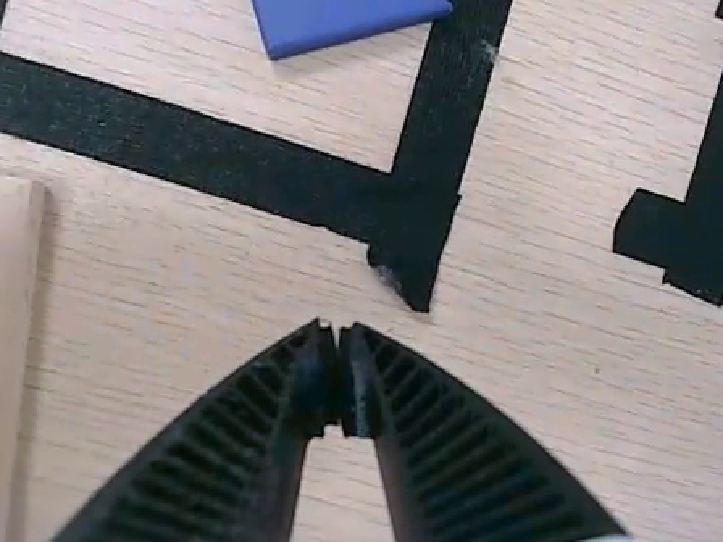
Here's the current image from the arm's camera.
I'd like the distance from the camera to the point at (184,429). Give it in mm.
103
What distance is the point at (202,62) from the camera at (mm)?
182
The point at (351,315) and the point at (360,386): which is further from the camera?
point at (351,315)
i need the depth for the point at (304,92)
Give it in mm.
184
